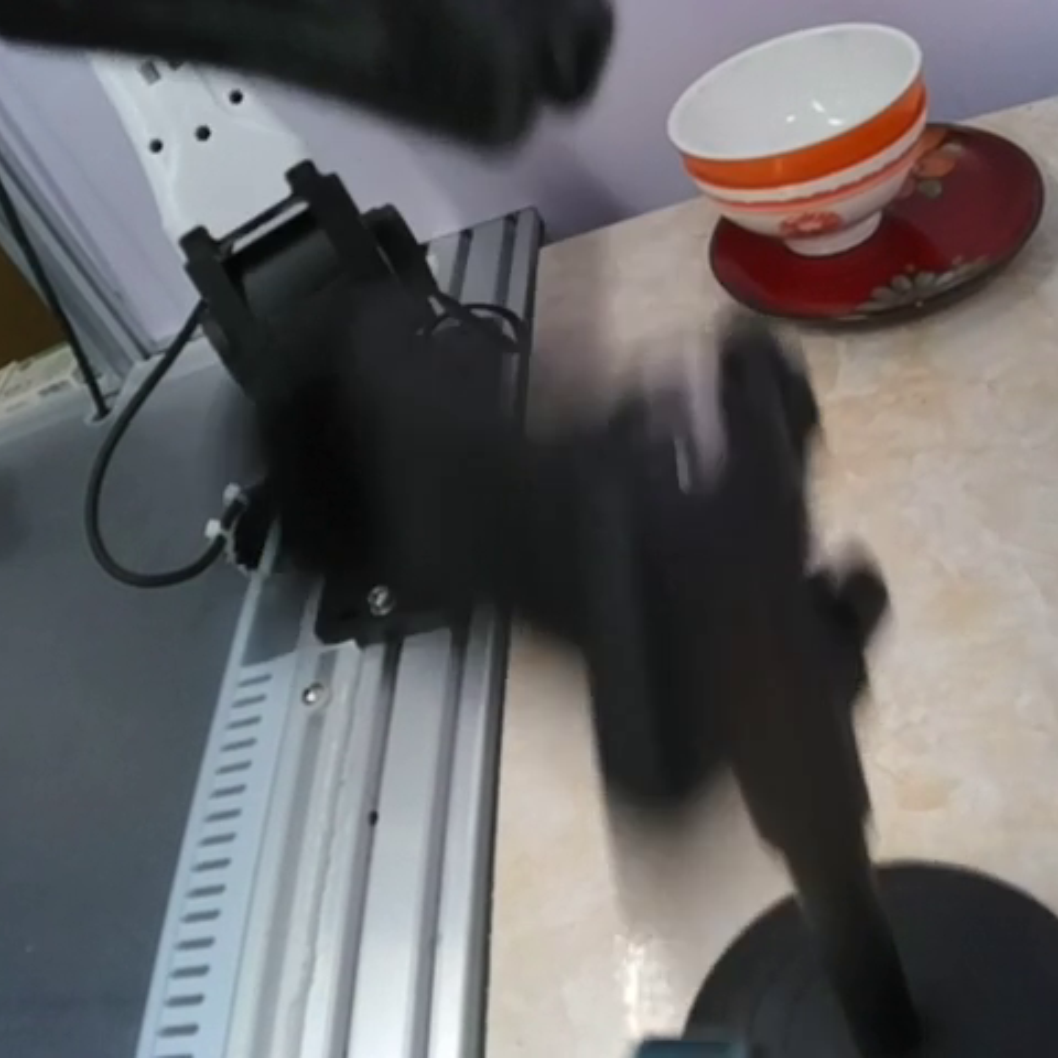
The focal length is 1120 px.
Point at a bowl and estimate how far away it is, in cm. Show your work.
Pixel: (770, 153)
Edges: (706, 195), (925, 85)
Apparent size = √((925 - 706)² + (195 - 85)²) = 245 px
Physical size ≈ 10.6 cm
Distance from the camera = focal length · physical size / apparent size = 1120 · 10.6 / 245 = 48.5 cm
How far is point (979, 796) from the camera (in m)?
0.322
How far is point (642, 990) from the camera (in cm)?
31.5
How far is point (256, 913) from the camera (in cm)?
37.4
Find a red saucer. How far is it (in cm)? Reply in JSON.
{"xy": [966, 210], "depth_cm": 50.7}
